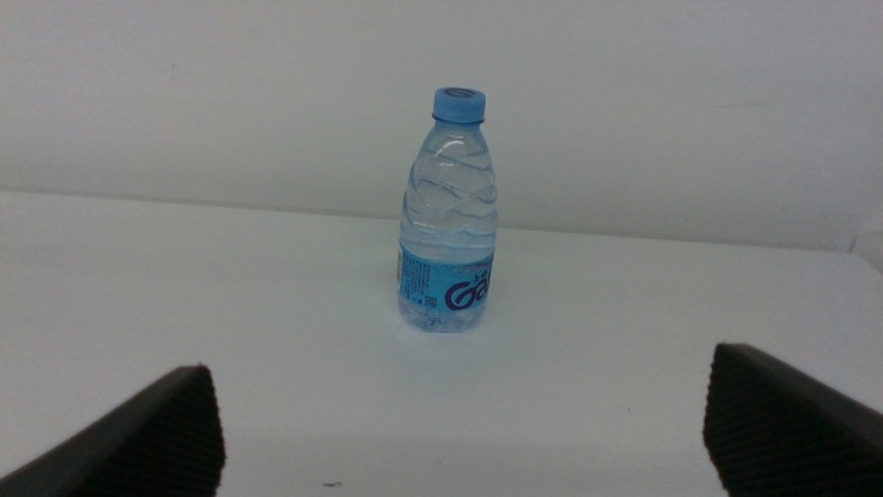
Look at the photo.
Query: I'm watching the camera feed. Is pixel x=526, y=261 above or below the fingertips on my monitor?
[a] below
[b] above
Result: [b] above
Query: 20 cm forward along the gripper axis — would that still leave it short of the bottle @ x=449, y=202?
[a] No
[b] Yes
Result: [b] Yes
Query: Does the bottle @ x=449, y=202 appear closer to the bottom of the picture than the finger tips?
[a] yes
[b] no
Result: [b] no
